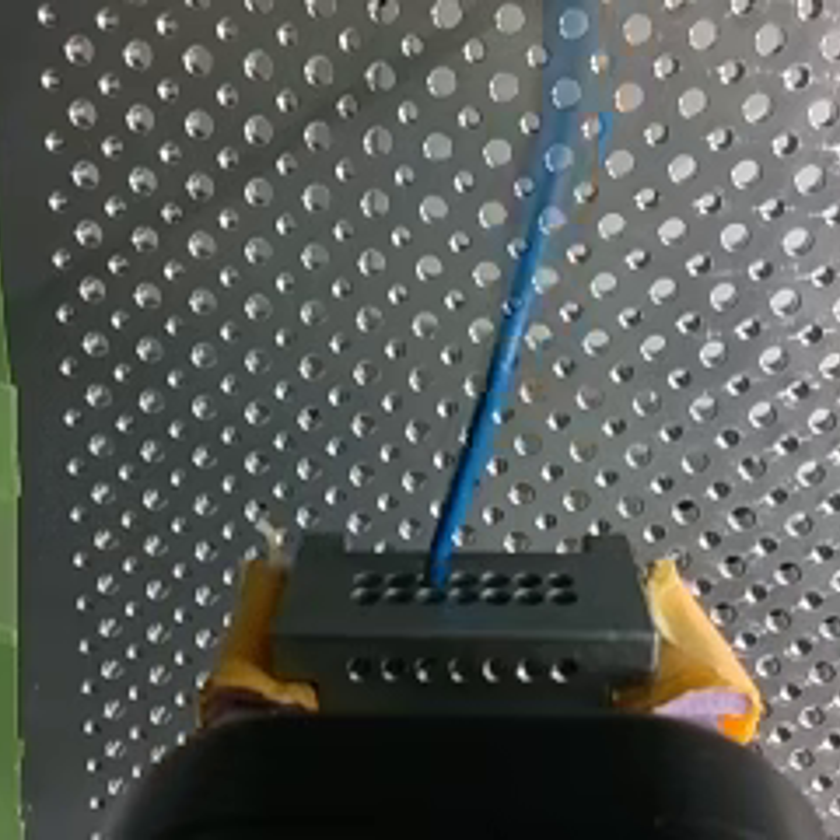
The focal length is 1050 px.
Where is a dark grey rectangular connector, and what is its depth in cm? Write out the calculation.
Location: (523, 638)
Opposite edges: (274, 624), (652, 624)
Size in the image = 652 - 274 = 378 px
True size ≈ 4.2 cm
Depth = focal length × true size / size in the image = 1050 × 4.2 / 378 = 11.7 cm
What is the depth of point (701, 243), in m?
0.349
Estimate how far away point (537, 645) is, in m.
0.114
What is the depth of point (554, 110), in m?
0.338
